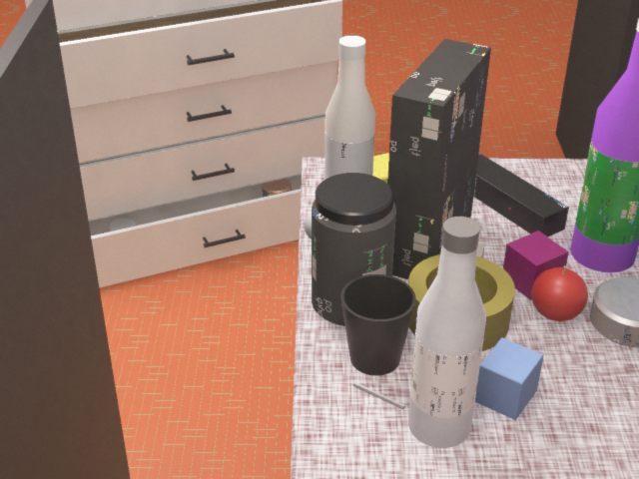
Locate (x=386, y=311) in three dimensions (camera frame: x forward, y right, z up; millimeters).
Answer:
(991, 70, -75)

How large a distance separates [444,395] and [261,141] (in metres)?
1.50

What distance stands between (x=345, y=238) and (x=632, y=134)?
0.33m

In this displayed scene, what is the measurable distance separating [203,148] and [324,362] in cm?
132.0

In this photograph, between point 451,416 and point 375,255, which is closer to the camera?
point 451,416

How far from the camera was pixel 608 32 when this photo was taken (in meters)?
2.37

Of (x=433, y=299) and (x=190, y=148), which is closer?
(x=433, y=299)

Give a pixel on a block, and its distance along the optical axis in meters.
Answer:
(508, 378), 0.901 meters

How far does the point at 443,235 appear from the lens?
2.577 feet

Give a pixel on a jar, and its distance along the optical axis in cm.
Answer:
(349, 237), 95.9 cm

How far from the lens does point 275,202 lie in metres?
2.33

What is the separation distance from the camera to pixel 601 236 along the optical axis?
1.09 m

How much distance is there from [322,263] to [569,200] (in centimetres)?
41.2

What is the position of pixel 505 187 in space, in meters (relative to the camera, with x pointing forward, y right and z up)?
(1.203, 0.234, 0.066)

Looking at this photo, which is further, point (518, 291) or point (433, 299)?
point (518, 291)

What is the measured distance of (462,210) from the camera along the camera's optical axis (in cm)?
115.6

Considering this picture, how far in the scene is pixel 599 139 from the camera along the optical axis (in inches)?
40.99

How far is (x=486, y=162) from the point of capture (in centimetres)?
125.2

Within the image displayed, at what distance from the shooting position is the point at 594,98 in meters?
2.48
